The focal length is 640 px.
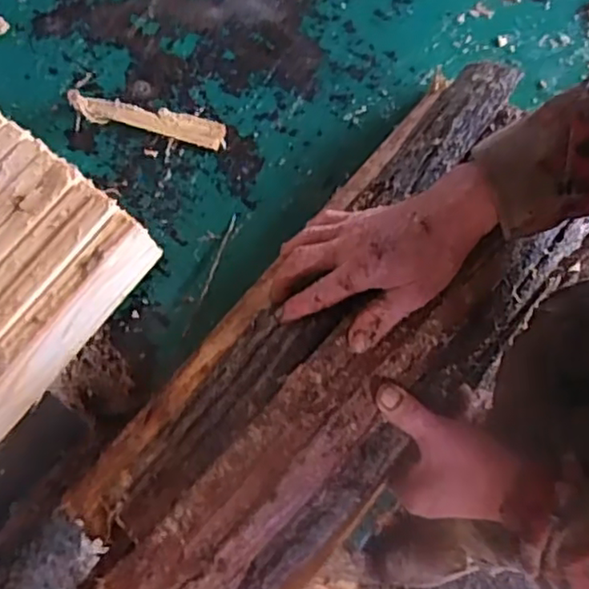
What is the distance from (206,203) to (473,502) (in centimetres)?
34.5

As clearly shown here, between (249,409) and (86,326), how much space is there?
0.16m

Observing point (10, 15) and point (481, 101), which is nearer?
point (481, 101)

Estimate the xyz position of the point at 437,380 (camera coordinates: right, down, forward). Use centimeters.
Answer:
(11.0, 6.5, 48.8)

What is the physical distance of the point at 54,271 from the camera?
1.610 feet

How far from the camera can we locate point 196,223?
598 millimetres

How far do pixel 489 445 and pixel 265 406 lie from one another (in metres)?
0.17

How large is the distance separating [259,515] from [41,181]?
308 mm

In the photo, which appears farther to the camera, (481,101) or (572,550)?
(481,101)

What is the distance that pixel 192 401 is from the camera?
50.6 cm

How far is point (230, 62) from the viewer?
0.65 m

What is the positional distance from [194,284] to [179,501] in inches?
7.79

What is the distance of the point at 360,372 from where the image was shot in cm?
46.1

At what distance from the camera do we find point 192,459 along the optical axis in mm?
468

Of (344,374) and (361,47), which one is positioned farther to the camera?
(361,47)

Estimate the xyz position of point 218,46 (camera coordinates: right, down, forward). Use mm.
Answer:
(-78, -256, 655)

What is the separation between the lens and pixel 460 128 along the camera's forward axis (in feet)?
1.80

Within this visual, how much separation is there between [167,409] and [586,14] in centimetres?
57.8

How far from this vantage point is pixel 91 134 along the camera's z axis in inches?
24.92

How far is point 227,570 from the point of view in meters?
0.44

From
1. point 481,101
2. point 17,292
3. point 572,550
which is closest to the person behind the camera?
point 572,550

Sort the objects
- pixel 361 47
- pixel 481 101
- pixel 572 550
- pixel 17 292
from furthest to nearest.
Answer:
pixel 361 47
pixel 481 101
pixel 17 292
pixel 572 550

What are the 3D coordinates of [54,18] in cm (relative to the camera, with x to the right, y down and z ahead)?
(-25.1, -29.0, 67.4)
